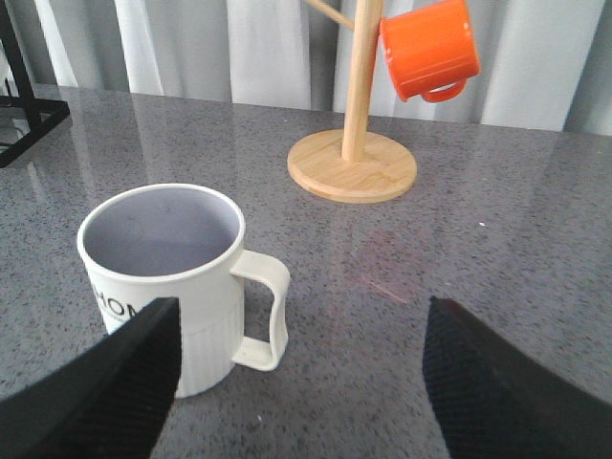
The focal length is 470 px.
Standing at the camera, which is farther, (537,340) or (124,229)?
(537,340)

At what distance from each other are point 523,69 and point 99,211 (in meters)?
0.484

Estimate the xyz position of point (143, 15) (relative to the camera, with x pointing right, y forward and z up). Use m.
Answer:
(-0.189, 0.564, 0.241)

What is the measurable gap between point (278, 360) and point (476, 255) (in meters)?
0.198

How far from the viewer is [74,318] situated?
317 millimetres

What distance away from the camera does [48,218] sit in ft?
1.321

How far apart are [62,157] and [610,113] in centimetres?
61.8

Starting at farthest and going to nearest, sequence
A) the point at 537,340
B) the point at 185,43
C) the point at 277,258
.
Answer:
the point at 185,43, the point at 277,258, the point at 537,340

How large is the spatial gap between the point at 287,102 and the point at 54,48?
0.306 meters

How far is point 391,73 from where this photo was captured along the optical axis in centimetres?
39.4

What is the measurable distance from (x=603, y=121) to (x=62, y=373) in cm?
64.9

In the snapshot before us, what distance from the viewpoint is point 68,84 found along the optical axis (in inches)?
25.04

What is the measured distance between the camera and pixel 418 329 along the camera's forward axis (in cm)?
32.1

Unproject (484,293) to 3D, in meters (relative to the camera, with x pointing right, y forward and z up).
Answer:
(0.135, 0.351, -0.055)

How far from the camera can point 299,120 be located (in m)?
0.579

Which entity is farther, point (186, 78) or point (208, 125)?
point (186, 78)

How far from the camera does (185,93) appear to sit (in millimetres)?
637

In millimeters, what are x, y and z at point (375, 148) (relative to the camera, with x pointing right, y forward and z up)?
(77, 500, 74)

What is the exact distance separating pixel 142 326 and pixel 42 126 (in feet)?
1.647

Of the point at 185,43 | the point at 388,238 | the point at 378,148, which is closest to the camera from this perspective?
the point at 388,238

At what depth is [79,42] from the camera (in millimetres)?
613

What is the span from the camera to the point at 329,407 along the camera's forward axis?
0.893 ft

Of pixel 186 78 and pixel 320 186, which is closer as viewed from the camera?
pixel 320 186
